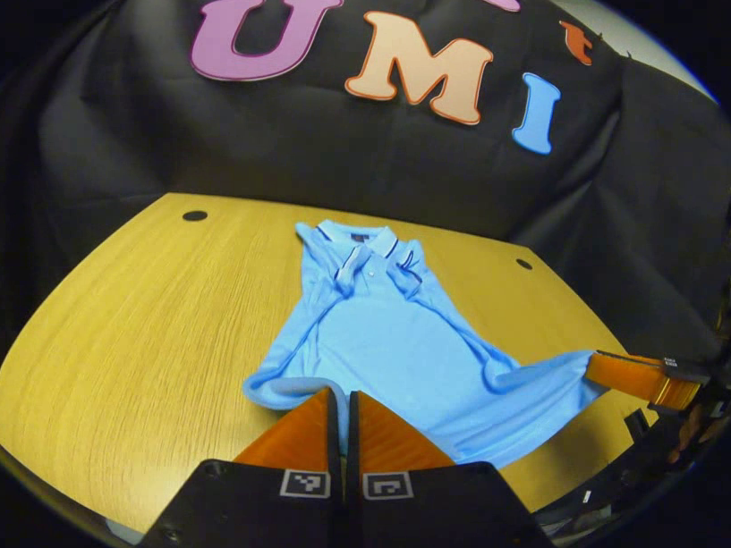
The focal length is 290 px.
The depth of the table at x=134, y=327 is 9.5 inches.
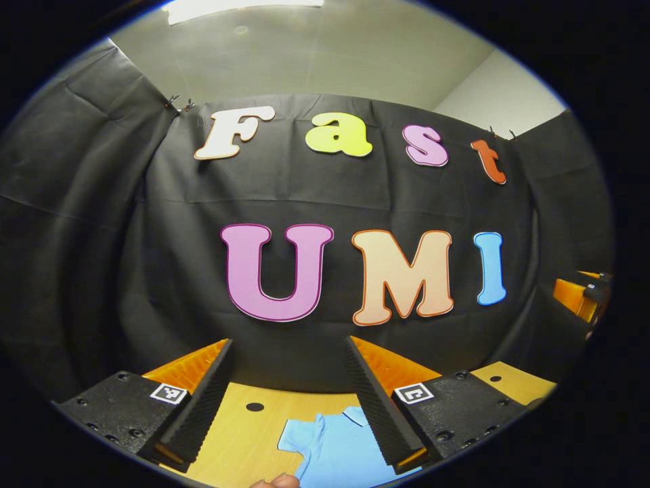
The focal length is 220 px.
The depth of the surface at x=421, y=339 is 21.4 inches.
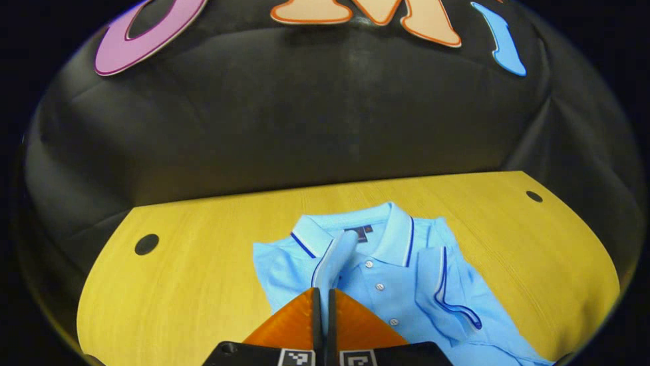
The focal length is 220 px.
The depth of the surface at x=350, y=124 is 12.8 inches.
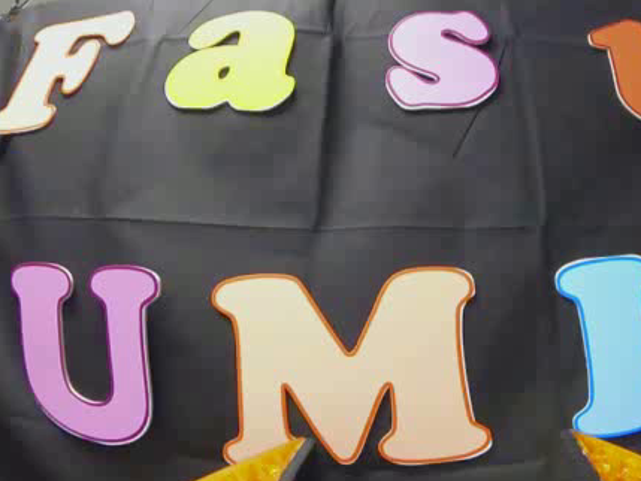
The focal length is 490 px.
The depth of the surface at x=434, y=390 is 23.1 inches.
